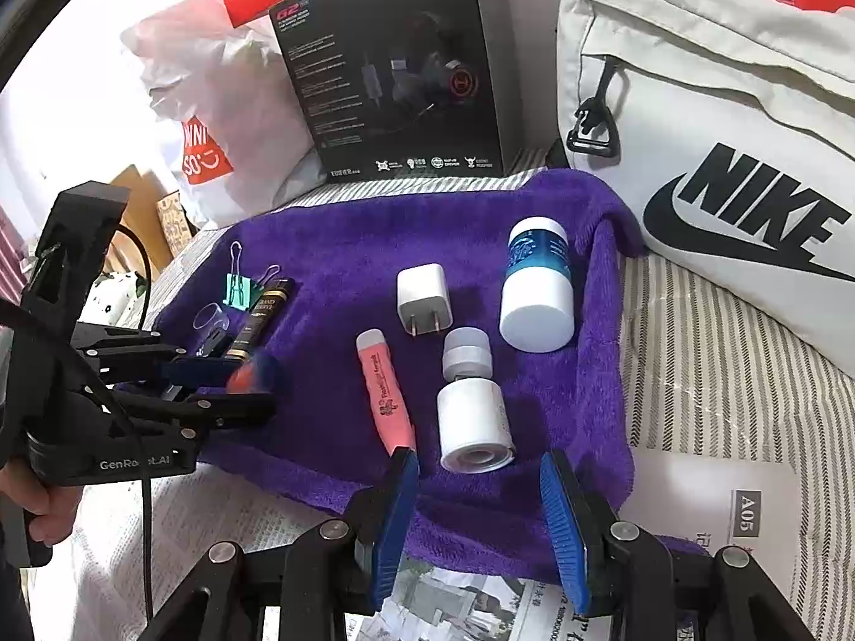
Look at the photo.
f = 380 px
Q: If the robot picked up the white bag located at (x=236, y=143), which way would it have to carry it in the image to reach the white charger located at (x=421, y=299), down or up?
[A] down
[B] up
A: A
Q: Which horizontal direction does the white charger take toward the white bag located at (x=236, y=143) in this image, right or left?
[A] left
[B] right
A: A
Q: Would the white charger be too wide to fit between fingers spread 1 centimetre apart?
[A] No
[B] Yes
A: B
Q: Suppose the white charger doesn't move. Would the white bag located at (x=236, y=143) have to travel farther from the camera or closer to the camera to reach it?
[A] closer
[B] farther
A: A
